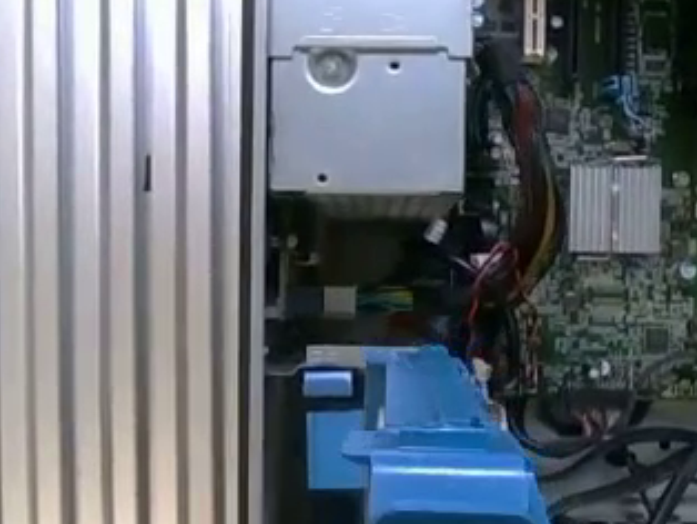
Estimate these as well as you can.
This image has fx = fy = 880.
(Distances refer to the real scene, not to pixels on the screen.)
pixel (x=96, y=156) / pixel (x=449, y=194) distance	227mm.
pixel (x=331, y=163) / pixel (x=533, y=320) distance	179mm.
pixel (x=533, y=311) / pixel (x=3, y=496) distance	281mm.
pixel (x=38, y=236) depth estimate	444mm.
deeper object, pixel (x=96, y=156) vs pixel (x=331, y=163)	Pixel (x=96, y=156).
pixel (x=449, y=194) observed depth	288mm.
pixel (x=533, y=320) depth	424mm.
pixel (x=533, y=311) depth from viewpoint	428mm.
